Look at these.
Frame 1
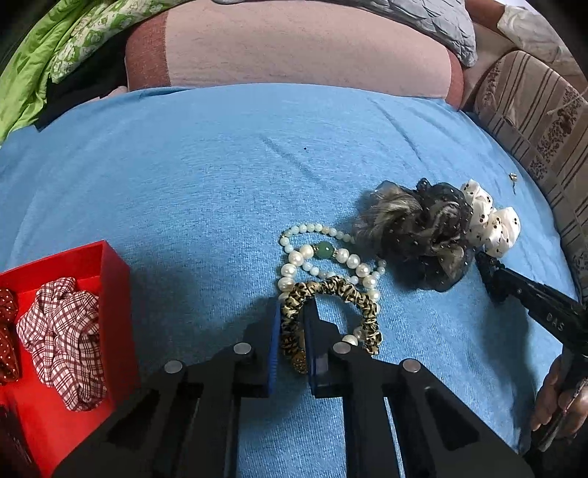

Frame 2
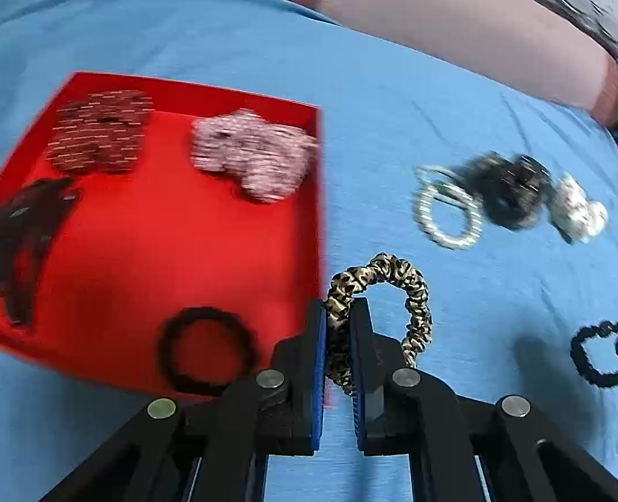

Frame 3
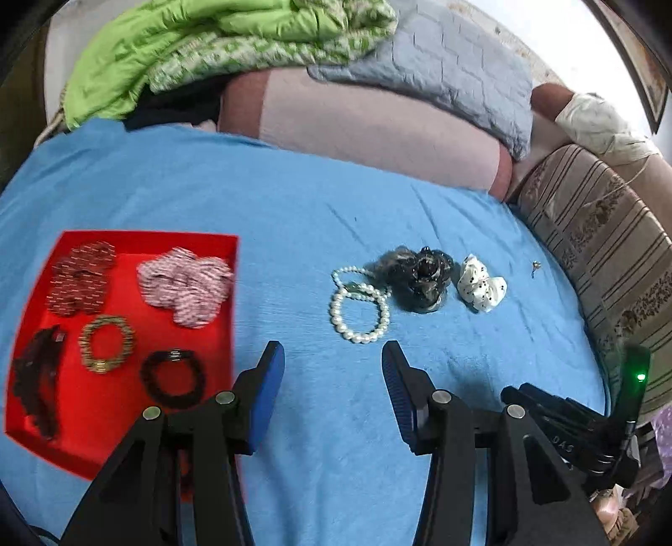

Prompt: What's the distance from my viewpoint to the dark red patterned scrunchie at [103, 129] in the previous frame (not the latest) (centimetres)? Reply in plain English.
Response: I'd say 21.3 centimeters.

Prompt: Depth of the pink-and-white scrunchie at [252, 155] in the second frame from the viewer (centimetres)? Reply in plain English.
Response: Its depth is about 23.6 centimeters.

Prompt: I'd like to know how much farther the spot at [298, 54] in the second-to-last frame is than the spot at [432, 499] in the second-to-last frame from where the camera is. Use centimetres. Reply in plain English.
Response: Estimated 34.6 centimeters.

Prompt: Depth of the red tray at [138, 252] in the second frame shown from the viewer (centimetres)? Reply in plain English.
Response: The camera is 20.9 centimeters from the red tray at [138, 252] in the second frame shown.

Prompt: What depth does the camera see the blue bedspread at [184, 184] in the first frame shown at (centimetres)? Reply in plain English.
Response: It's 16.7 centimeters away.

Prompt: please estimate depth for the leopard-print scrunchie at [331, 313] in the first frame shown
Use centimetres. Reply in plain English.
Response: About 13.2 centimeters from the camera.

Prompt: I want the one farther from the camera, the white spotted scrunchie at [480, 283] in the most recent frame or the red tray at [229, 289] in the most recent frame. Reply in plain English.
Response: The white spotted scrunchie, by depth.

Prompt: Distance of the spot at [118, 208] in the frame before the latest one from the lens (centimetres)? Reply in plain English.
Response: The camera is 22.0 centimeters from the spot at [118, 208] in the frame before the latest one.

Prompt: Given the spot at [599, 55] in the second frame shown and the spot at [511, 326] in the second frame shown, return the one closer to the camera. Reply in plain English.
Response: The spot at [511, 326] in the second frame shown is the nearer one.

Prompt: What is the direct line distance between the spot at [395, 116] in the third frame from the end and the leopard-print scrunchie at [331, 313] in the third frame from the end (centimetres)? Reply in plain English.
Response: It's about 31.5 centimeters.

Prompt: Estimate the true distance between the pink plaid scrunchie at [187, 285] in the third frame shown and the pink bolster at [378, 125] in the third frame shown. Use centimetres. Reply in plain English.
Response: 49.7 centimeters or so.

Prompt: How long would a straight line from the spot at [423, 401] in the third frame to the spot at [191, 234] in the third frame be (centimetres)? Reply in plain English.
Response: Looks like 24.6 centimeters.

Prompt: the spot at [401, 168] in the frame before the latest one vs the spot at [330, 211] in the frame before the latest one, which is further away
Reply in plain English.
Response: I think the spot at [401, 168] in the frame before the latest one.

